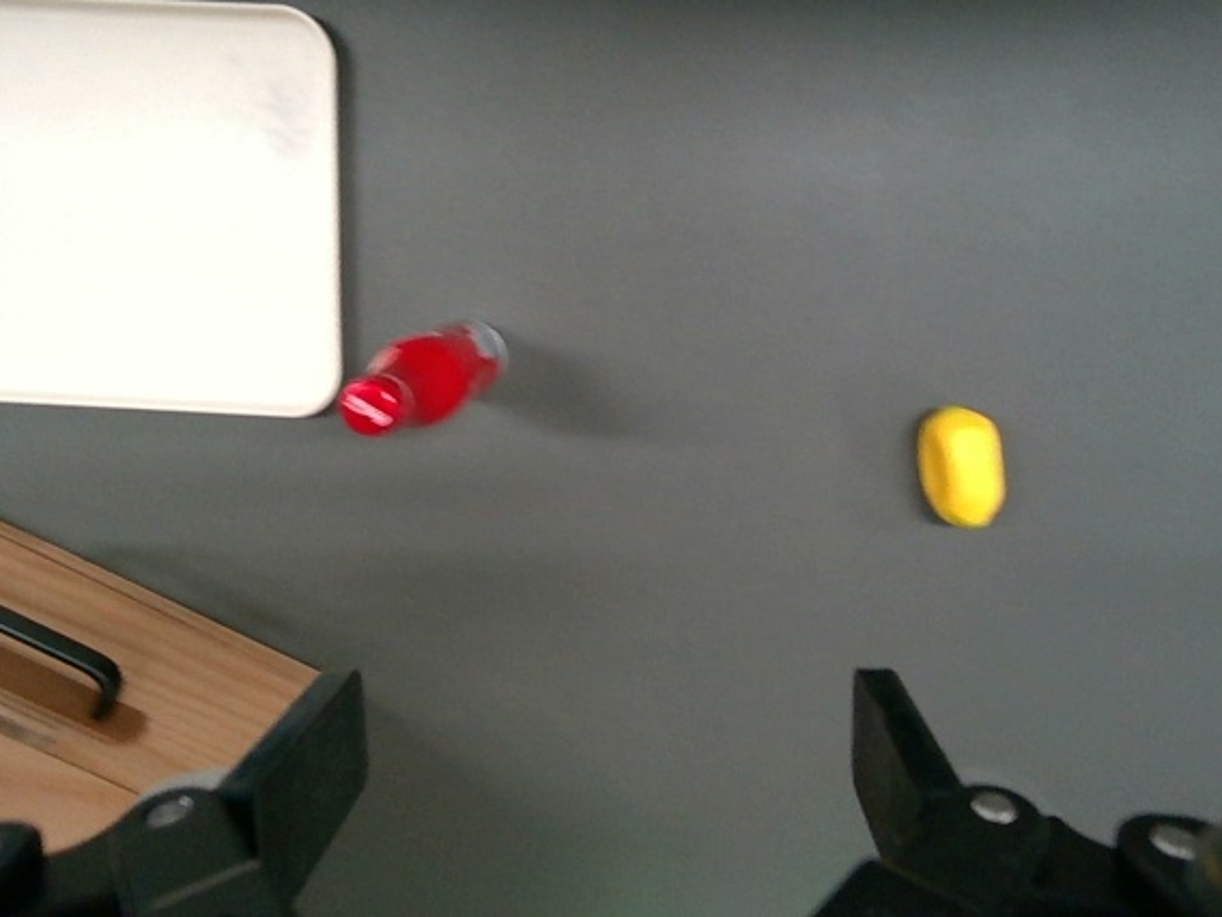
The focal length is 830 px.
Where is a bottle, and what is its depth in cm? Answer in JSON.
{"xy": [418, 379], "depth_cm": 42.4}
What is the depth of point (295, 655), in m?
0.615
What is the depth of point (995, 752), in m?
0.621
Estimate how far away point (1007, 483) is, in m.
0.582
